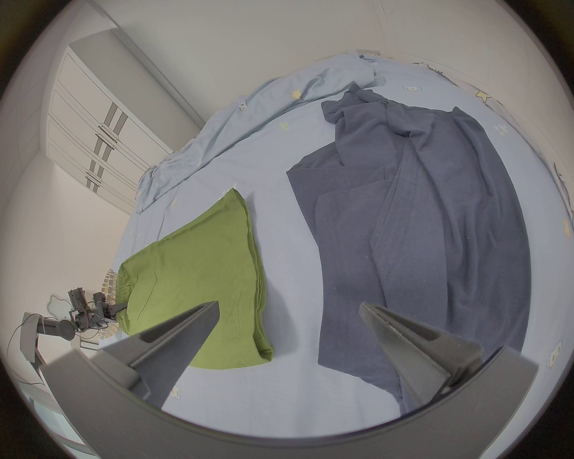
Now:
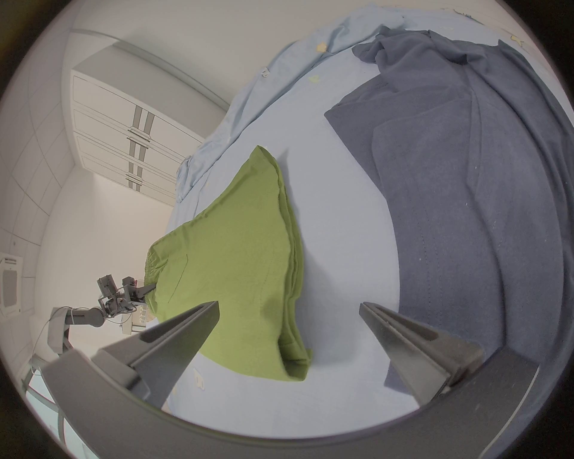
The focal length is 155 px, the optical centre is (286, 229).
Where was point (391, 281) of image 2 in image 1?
[319, 300]
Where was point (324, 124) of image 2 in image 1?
[285, 180]
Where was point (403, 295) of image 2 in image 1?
[325, 308]
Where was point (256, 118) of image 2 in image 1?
[228, 149]
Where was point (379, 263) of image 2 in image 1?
[312, 289]
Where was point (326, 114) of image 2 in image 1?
[287, 172]
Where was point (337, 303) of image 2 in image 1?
[287, 314]
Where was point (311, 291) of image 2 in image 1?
[269, 307]
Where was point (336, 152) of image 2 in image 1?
[291, 207]
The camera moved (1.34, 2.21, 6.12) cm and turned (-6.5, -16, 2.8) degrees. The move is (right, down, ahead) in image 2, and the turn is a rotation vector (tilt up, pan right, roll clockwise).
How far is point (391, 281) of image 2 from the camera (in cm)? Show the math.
Same point in image 1: (319, 300)
Lens distortion: too large to triangulate
Depth ≈ 8.2 cm
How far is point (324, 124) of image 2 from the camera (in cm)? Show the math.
Same point in image 1: (285, 180)
Lens distortion: too large to triangulate
Depth ≈ 17.7 cm
